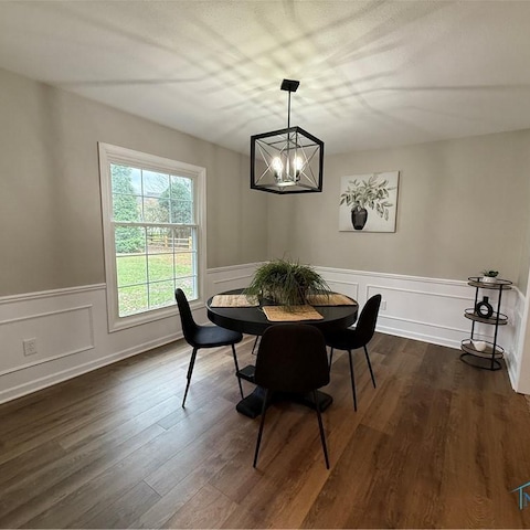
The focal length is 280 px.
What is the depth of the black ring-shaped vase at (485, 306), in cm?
290.1
